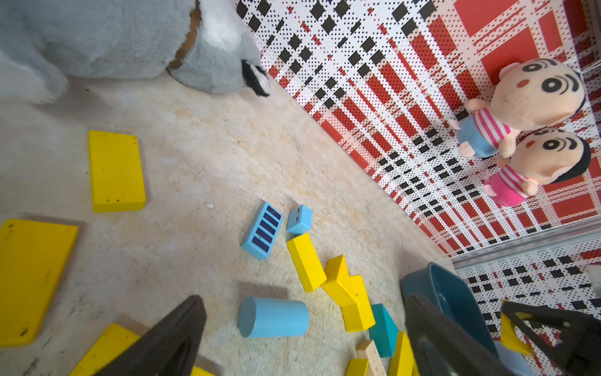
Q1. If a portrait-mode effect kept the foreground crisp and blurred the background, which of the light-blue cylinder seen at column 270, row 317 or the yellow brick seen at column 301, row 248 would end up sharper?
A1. the light-blue cylinder

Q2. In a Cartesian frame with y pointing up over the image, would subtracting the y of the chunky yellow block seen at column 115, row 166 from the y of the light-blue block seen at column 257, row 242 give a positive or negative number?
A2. negative

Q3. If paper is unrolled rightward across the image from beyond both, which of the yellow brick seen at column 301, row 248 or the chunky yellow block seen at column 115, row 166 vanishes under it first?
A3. the chunky yellow block

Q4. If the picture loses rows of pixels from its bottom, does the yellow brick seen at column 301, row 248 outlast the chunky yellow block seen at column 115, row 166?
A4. no

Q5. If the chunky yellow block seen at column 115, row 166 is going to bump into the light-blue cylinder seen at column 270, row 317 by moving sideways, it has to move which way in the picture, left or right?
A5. right

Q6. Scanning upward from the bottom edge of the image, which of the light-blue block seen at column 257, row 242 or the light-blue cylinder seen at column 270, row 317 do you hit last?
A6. the light-blue block

